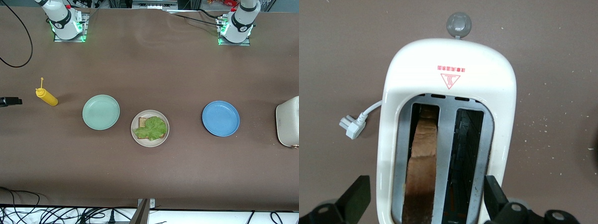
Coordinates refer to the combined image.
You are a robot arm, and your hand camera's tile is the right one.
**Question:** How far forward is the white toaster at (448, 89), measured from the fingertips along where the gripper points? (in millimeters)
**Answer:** Roughly 14 mm.

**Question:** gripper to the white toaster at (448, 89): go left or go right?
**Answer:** For the white toaster at (448, 89), it's right.

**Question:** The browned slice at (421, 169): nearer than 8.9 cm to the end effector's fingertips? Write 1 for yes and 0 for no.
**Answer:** 1

